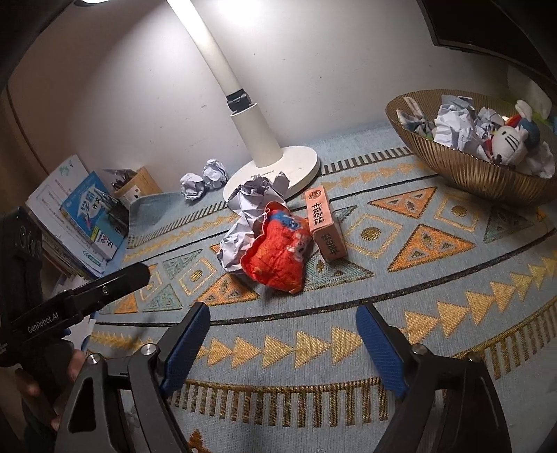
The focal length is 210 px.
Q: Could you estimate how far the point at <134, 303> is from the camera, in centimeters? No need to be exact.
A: 26 cm
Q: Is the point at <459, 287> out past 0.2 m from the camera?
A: no
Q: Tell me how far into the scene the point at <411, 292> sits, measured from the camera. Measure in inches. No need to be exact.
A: 5 in
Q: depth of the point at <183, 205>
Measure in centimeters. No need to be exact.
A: 42 cm
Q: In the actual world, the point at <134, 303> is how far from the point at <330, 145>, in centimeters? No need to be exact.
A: 41 cm
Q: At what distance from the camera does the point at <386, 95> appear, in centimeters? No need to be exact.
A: 27 cm
